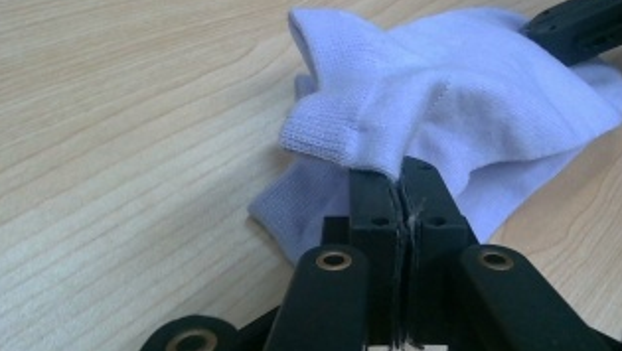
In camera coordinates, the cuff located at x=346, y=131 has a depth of 4.1 inches.
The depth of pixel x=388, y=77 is 4.6 inches.
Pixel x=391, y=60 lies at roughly 4.9 inches from the camera.
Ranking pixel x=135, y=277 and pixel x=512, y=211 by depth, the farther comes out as pixel x=512, y=211.
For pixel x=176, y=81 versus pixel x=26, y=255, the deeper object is pixel x=176, y=81.
